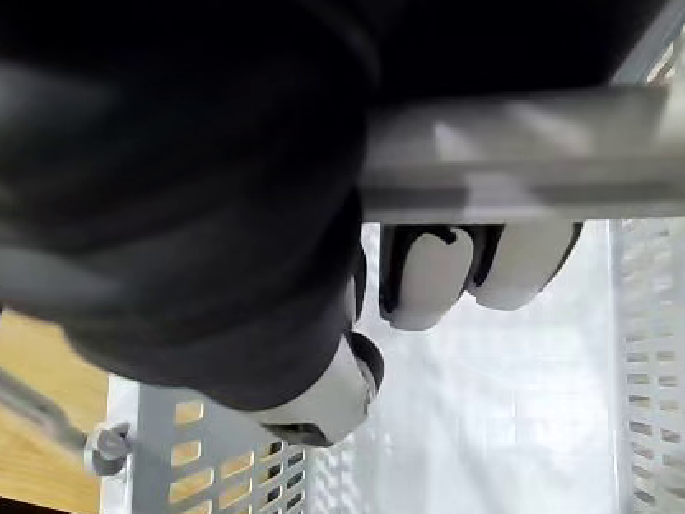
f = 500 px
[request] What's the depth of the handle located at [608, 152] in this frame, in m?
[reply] Maybe 0.059 metres.
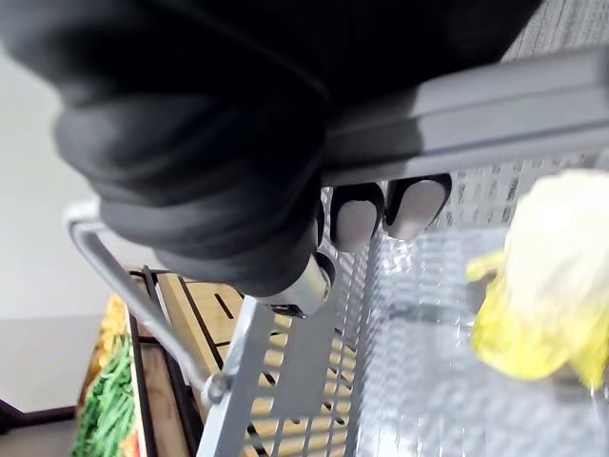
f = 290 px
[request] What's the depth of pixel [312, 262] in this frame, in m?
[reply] Maybe 0.092 metres.
